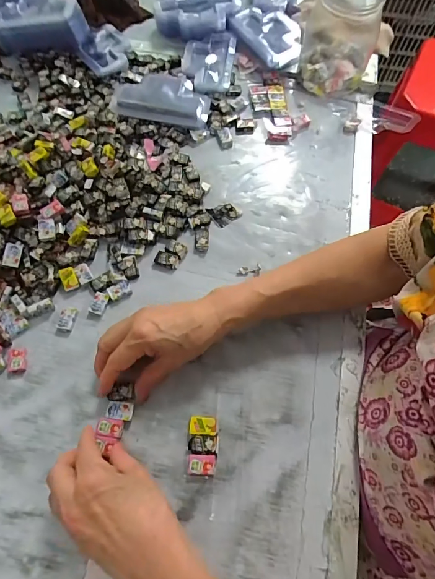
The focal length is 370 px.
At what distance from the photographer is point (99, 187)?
1.508 feet

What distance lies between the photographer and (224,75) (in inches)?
22.44

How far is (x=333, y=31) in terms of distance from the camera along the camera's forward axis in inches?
22.77

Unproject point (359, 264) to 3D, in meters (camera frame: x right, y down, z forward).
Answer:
(0.146, -0.026, 0.375)

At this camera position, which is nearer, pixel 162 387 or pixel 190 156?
pixel 162 387

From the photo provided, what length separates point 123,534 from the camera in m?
0.274

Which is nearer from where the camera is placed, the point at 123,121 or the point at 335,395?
the point at 335,395

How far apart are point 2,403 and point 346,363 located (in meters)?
0.370

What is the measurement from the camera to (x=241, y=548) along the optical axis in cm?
34.0

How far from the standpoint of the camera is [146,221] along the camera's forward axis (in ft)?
1.518

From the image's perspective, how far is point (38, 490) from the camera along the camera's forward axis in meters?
0.358

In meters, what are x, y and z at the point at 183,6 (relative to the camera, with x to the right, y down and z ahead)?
(-0.057, -0.468, 0.585)

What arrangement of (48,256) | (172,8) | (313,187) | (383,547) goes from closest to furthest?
1. (383,547)
2. (48,256)
3. (313,187)
4. (172,8)

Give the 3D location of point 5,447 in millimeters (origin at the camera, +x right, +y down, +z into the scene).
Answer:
(-211, 158, 372)

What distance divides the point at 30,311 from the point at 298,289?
0.298m

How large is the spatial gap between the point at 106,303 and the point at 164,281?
72 millimetres

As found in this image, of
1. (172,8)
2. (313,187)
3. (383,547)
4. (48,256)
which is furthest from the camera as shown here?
(172,8)

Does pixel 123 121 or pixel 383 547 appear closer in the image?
pixel 383 547

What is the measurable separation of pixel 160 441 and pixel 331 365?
19.8 cm

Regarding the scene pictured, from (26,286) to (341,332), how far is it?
36.7 centimetres

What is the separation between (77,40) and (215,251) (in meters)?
0.402

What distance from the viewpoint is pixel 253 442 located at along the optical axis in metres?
0.375

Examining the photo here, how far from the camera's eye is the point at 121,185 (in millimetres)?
467
